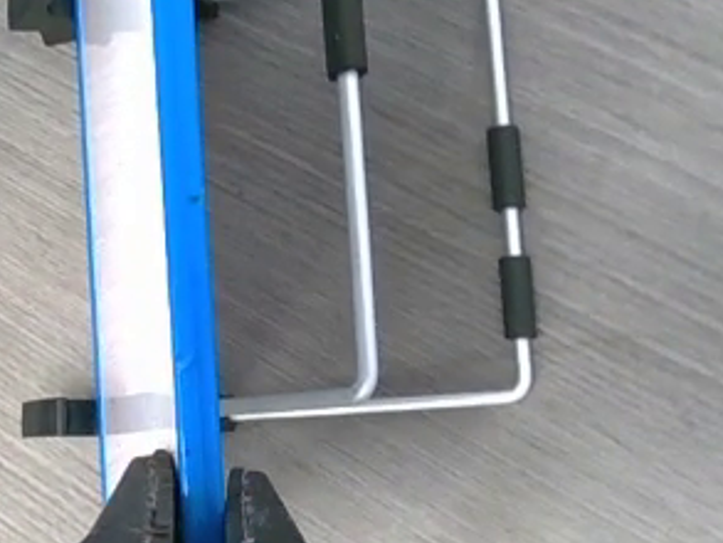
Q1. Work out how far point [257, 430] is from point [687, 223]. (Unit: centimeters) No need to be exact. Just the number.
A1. 15

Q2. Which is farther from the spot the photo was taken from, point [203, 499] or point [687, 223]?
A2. point [687, 223]

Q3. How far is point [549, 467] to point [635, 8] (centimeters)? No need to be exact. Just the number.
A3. 15

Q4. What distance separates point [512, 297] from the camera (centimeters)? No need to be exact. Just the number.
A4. 32

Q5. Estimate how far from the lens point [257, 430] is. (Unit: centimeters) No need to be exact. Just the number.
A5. 33

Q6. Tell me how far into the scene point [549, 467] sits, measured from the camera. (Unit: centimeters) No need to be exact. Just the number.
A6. 32

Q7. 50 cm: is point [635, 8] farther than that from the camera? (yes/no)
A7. No.

